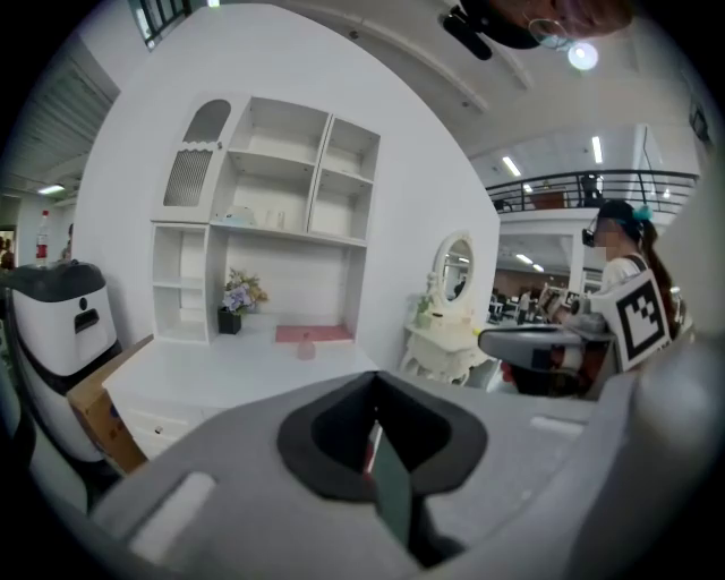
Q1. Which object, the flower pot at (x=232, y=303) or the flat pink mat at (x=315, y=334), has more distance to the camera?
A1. the flat pink mat

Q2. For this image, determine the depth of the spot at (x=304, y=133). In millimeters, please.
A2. 708 mm

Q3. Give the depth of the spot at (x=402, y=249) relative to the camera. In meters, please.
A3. 1.150 m

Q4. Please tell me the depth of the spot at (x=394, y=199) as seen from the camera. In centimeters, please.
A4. 103.9 cm

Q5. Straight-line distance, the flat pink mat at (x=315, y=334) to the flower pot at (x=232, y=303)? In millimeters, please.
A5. 451 mm

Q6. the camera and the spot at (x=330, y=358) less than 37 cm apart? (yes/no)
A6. no

